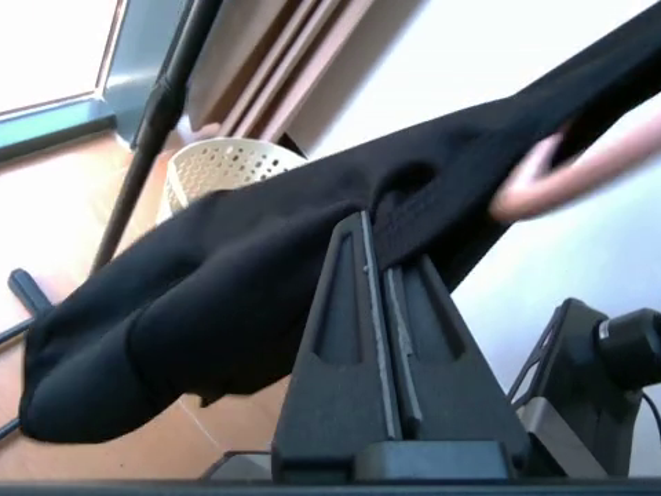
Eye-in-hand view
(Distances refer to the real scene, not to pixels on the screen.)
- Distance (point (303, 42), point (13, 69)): 0.695m
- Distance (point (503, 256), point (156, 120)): 1.129m
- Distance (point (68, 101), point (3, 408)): 0.795m
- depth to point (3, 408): 0.867m
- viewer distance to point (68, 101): 1.212m
